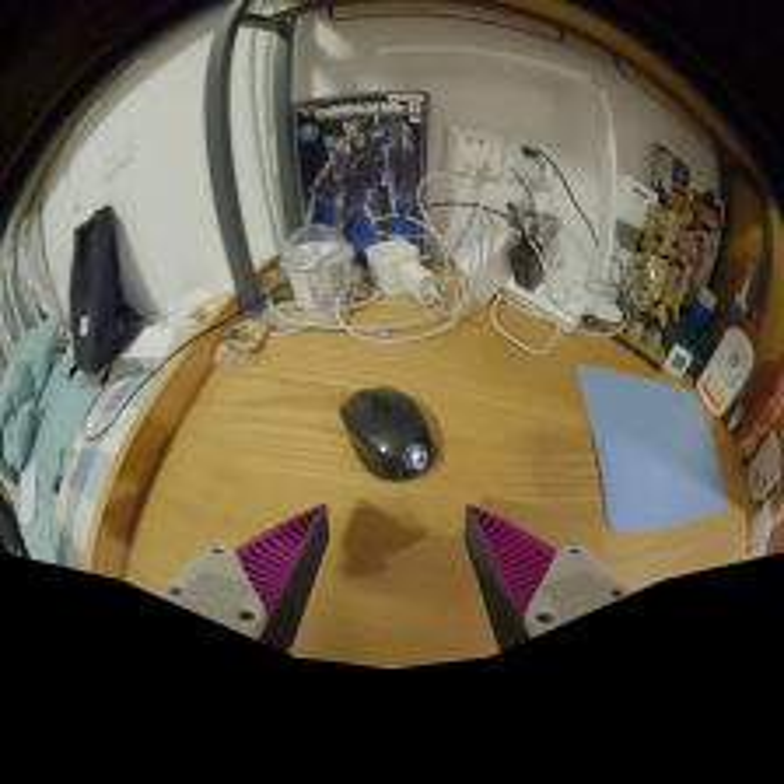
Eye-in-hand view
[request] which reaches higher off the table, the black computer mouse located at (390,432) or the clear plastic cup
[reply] the clear plastic cup
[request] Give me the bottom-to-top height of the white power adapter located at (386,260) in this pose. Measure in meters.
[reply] 0.065m
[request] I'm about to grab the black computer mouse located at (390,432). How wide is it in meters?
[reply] 0.059m
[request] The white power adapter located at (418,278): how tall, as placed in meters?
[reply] 0.048m
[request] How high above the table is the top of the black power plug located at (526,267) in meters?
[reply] 0.105m
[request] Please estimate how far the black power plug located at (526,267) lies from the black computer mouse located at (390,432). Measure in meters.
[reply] 0.279m
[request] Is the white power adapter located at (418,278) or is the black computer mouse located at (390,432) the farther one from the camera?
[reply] the white power adapter
